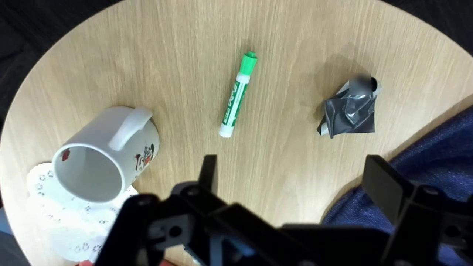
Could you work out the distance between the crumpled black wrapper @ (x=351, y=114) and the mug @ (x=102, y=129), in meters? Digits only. 0.294
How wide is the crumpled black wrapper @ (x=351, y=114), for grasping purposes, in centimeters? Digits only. 6.0
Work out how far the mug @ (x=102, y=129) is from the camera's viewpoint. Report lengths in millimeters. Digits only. 315
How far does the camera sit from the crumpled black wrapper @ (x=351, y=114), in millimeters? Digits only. 327
